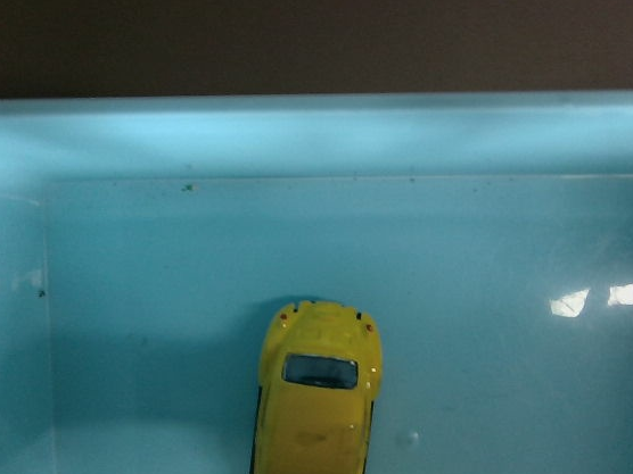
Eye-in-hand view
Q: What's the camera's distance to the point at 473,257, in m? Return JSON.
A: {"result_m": 0.216}
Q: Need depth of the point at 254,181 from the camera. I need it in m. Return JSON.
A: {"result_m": 0.217}
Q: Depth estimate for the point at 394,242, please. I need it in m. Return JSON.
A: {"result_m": 0.216}
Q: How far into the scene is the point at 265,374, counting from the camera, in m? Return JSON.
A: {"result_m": 0.193}
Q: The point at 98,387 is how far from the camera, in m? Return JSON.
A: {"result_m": 0.222}
